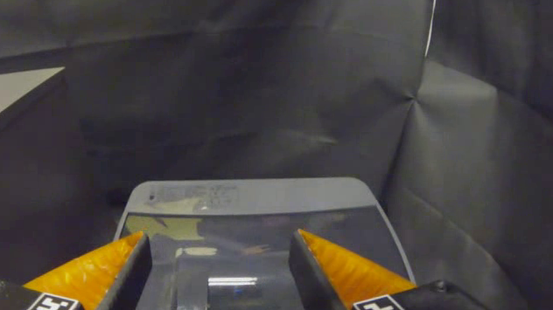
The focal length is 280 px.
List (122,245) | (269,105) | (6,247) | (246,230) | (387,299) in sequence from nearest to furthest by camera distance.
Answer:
1. (387,299)
2. (122,245)
3. (6,247)
4. (246,230)
5. (269,105)

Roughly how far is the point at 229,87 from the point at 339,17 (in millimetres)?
351

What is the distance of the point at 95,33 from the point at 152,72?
18.2 centimetres

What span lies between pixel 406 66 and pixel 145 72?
651 millimetres

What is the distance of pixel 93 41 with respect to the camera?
19.14 inches

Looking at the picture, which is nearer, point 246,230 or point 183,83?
point 246,230

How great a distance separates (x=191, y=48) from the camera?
1.922 feet

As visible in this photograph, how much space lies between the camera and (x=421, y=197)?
0.678 meters

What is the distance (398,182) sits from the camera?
75.9cm

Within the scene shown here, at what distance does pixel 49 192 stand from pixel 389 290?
12.73 inches

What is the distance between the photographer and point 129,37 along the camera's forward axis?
20.21 inches

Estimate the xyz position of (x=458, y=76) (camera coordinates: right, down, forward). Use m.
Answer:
(0.448, -0.193, 0.541)

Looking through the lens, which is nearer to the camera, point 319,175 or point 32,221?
point 32,221

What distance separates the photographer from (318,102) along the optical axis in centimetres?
76.7

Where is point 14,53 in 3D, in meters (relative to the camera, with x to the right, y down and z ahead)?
(-0.638, -0.276, 0.419)

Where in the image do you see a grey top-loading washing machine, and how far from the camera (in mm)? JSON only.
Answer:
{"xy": [237, 199], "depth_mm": 378}

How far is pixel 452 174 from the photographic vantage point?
1.933 feet

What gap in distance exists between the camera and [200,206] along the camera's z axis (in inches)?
14.24
